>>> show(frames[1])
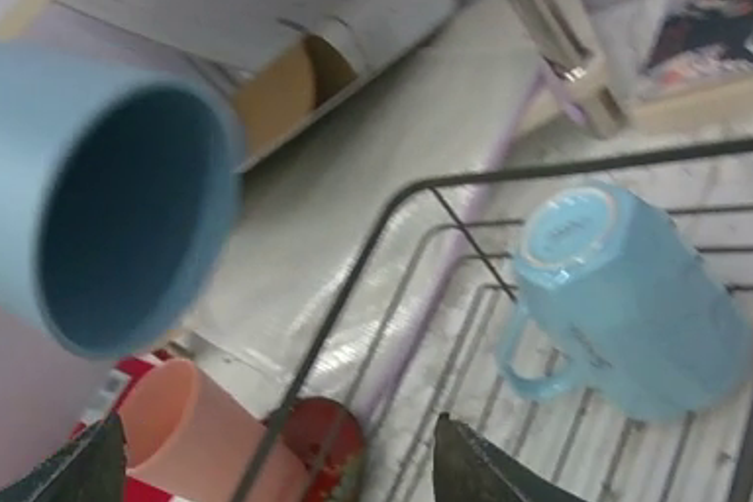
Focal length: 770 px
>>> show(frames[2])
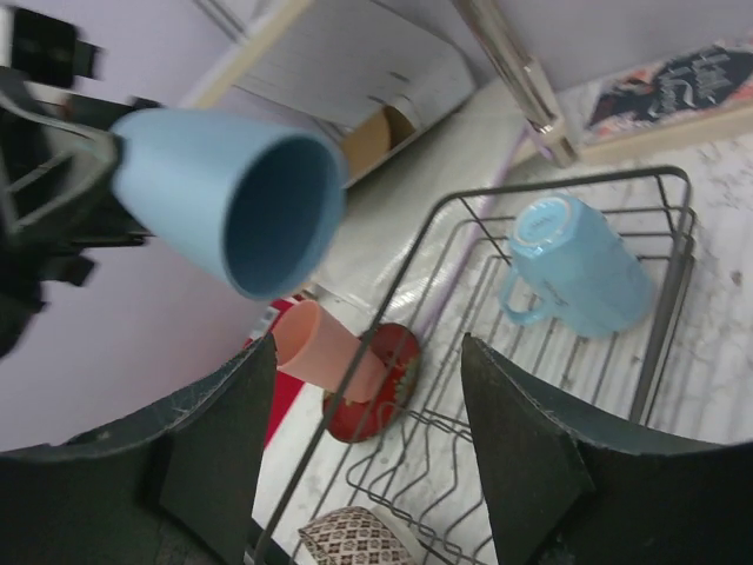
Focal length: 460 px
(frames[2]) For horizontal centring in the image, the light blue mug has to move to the left.
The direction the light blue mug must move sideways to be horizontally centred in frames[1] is left.
